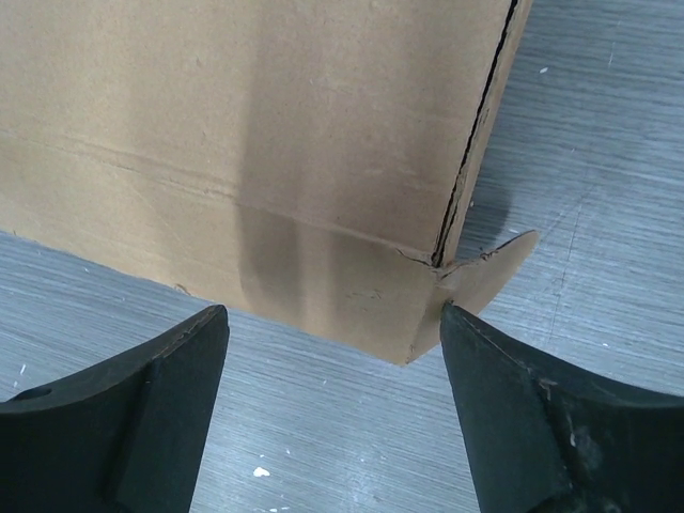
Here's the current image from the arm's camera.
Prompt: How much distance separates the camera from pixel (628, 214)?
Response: It's about 168 mm away.

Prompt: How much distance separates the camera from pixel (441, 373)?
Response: It's about 208 mm away.

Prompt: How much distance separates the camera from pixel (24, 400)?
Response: It's about 70 mm away.

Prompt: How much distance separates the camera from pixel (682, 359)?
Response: It's about 178 mm away.

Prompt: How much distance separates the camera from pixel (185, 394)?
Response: It's about 109 mm away.

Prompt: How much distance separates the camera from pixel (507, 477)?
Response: It's about 91 mm away.

